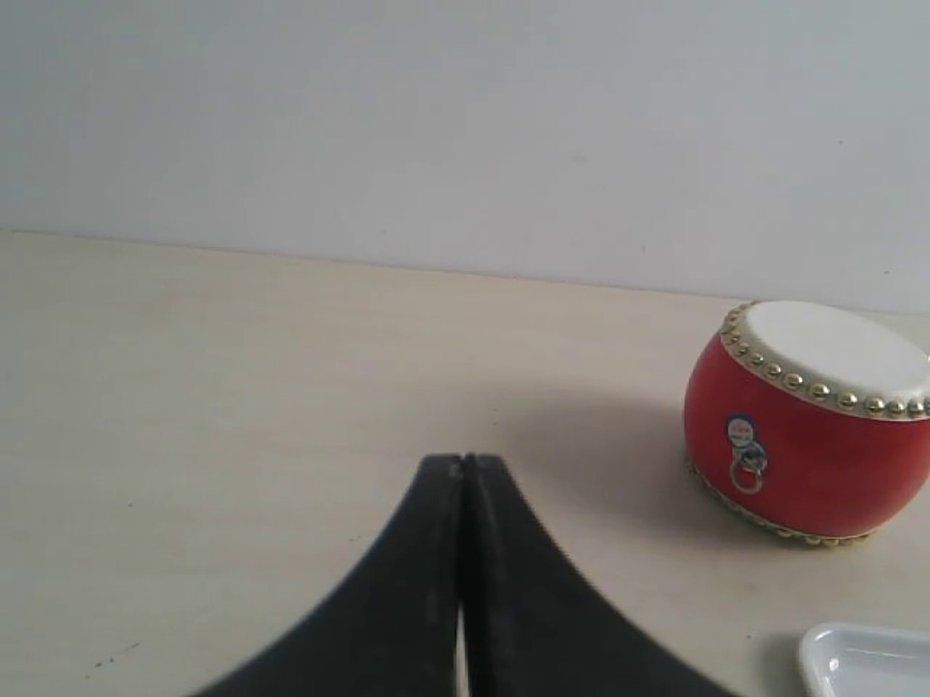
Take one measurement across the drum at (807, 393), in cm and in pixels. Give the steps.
Physical span ≈ 14.3 cm
Edges: (807, 304), (807, 540)
Apparent span = 540 − 304 = 236 px
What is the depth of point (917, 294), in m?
0.740
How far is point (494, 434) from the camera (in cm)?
47.5
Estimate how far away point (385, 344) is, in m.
0.563
